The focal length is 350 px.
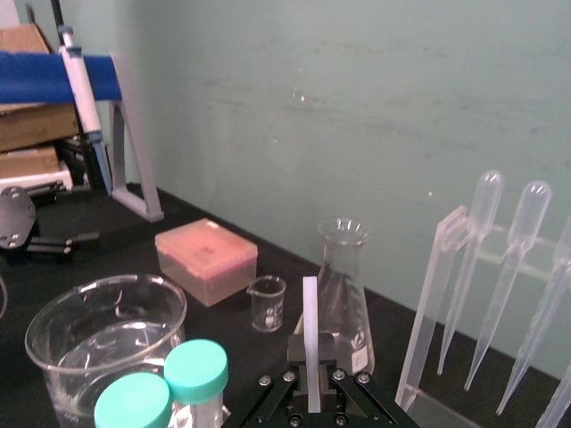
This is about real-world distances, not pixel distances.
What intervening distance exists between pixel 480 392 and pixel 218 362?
26.7cm

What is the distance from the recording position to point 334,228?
0.976 feet

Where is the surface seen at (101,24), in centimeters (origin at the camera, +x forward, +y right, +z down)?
(134.0, -72.3, -75.3)

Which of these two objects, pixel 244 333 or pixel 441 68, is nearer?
pixel 244 333

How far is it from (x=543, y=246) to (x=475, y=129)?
0.434m

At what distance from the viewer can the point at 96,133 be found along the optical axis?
1.749ft

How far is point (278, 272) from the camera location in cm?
50.3

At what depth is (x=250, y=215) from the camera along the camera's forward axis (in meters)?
1.049

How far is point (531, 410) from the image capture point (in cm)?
30.8

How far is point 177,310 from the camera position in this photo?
9.89 inches

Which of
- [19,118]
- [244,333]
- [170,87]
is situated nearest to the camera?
[244,333]

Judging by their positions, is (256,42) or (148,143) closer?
(256,42)

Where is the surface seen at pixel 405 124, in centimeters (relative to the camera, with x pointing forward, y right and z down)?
(64.3, 21.4, -17.5)

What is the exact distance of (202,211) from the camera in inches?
26.43

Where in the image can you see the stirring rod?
(310, 325)

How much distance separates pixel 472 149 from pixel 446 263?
16.66 inches

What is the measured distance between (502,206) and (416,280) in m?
0.229

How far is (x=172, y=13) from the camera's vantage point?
3.328 ft
